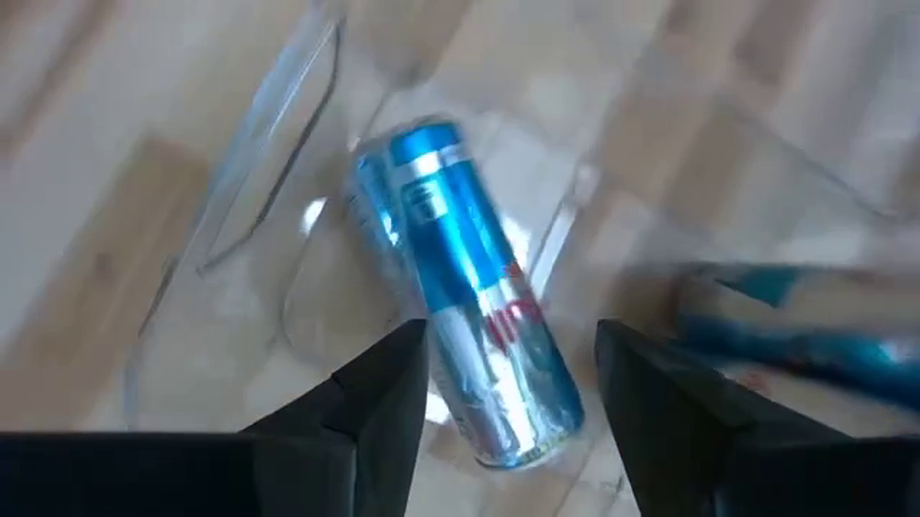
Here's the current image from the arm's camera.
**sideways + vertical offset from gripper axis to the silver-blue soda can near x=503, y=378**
Right: 3 mm, down: 43 mm.

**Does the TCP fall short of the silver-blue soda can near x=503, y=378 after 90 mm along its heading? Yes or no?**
No.

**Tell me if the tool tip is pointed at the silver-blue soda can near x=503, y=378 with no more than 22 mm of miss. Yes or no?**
No.

